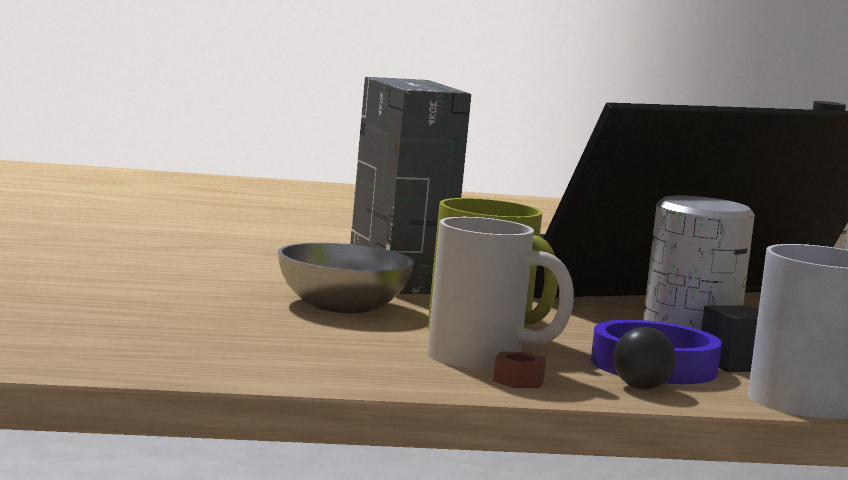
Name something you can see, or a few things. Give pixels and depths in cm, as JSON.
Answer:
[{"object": "mug", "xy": [488, 292], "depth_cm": 130.8}, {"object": "box", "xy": [408, 168], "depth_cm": 151.8}]

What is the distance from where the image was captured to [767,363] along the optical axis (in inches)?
50.64

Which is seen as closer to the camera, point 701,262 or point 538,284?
point 701,262

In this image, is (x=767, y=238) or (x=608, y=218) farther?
(x=767, y=238)

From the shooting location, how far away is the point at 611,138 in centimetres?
148.0

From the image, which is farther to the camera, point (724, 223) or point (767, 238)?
point (767, 238)

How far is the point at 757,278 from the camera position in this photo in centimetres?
167.7

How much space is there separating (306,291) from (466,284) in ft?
0.569

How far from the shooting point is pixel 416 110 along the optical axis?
1.511 metres

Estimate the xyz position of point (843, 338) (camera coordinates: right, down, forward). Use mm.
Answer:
(280, 66, 1264)

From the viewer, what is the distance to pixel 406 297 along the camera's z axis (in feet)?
5.014

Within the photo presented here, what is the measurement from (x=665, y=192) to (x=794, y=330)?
0.302 m

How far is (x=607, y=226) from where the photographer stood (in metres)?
1.550

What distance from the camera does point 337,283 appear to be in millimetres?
1419

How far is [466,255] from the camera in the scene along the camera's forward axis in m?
1.305

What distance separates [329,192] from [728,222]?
691mm

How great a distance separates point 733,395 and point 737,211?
16.5cm

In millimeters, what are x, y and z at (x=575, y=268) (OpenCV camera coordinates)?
(126, 24, 1570)
